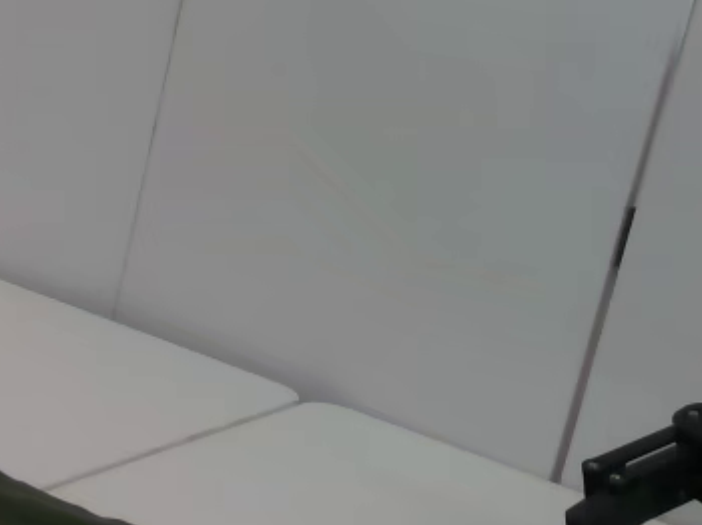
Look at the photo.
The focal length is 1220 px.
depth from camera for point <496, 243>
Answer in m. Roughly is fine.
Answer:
about 0.85 m
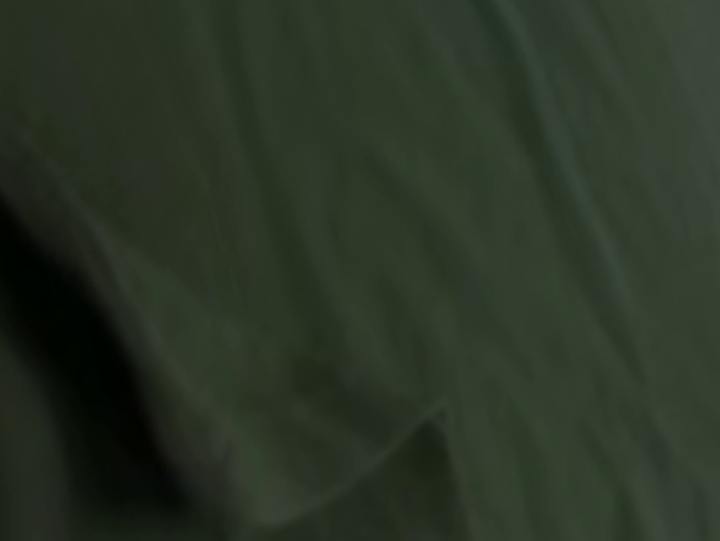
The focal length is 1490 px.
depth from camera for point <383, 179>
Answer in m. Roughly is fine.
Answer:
about 0.34 m
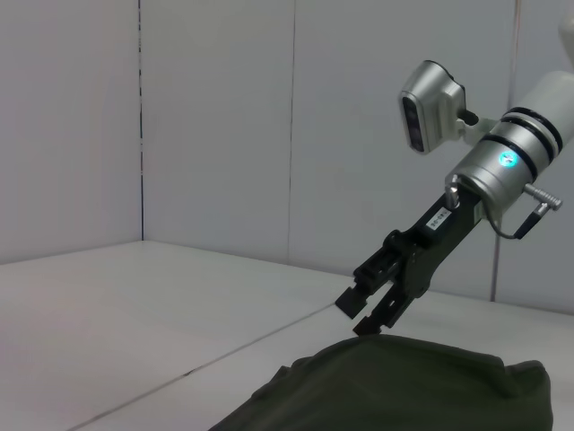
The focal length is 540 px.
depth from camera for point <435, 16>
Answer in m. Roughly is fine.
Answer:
about 0.83 m
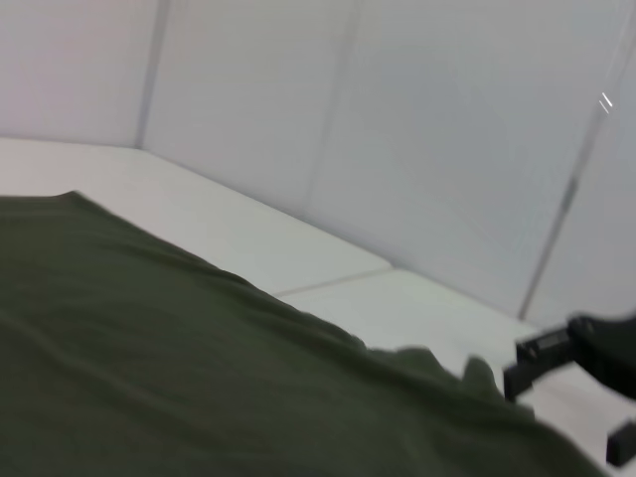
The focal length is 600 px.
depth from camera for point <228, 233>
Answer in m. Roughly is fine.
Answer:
about 0.79 m
